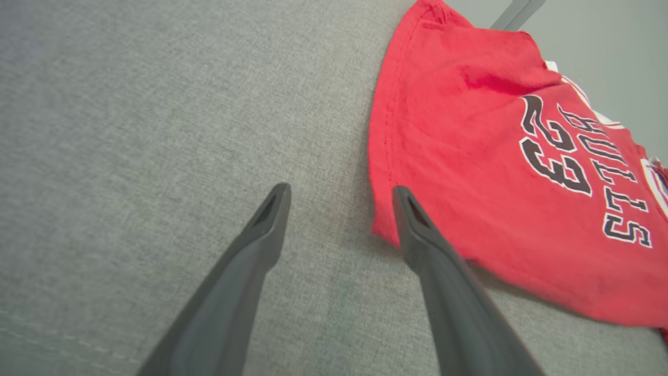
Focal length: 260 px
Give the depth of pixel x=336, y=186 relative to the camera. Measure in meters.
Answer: It's roughly 0.131m from the lens.
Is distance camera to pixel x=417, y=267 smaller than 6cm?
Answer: No
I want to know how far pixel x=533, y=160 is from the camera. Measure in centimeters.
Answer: It's about 19.4cm away.
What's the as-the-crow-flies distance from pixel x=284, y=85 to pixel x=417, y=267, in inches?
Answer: Roughly 4.6in.
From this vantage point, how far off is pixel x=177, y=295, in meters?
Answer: Its depth is about 0.094m.
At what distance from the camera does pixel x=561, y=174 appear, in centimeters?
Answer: Depth: 19.8cm.
